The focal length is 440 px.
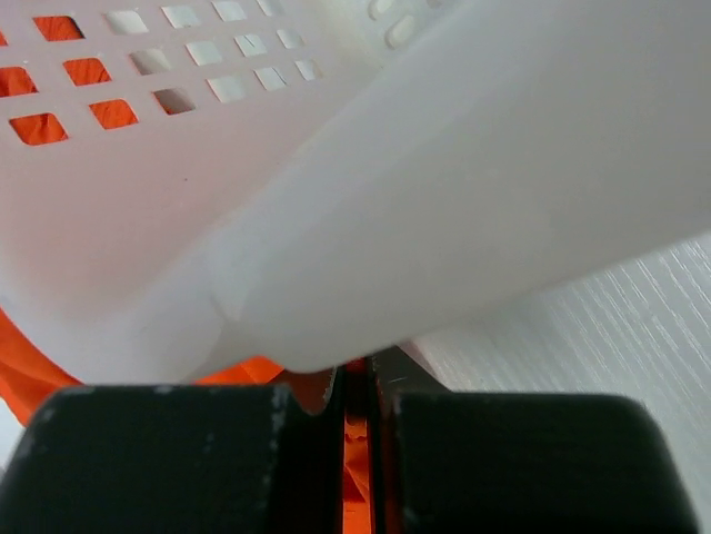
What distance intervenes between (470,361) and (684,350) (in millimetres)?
69

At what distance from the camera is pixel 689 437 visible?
14.0cm

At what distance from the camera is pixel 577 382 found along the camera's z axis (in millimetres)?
151

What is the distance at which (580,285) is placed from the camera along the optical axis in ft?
0.461

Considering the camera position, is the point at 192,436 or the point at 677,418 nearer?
the point at 192,436

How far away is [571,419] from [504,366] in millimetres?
134

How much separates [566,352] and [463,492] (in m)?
0.134

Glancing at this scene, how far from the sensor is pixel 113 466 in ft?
0.109

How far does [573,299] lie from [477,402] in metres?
0.122

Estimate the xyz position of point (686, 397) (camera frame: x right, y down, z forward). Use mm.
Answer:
(103, 41, 136)

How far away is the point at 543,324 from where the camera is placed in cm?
15.0

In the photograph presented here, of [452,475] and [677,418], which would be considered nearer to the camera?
[452,475]

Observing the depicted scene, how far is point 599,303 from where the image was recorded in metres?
0.139

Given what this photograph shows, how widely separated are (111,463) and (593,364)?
0.151 m

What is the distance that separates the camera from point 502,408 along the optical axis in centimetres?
3.6

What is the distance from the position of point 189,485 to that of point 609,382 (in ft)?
0.497

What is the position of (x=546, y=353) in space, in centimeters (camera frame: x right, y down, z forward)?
(6.5, 3.0, 15.3)

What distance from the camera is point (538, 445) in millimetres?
34

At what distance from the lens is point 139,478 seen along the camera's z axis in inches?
1.29

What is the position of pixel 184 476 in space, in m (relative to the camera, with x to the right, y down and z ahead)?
(-0.013, 0.016, 0.033)

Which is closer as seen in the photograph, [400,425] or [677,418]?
[400,425]
